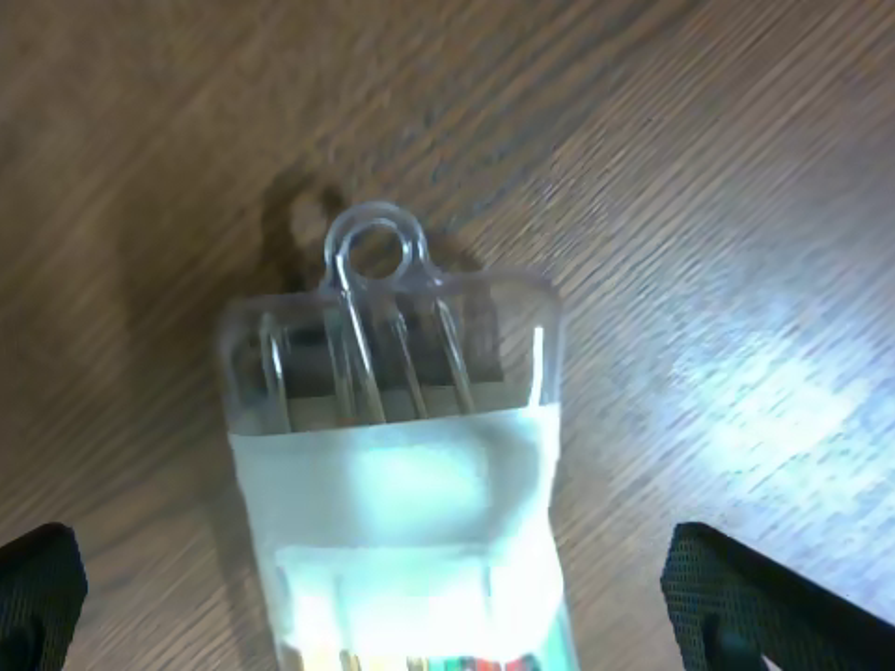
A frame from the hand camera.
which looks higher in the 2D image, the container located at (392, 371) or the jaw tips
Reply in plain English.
The container located at (392, 371) is higher in the 2D image.
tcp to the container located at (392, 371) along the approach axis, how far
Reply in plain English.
Only counting the approach direction, the container located at (392, 371) is forward of the fingertip plane by 5.6 centimeters.
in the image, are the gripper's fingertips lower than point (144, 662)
No.
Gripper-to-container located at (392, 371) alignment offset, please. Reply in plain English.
The sideways and vertical offset from the gripper's axis to the container located at (392, 371) is 0.7 centimeters to the right and 0.3 centimeters up.
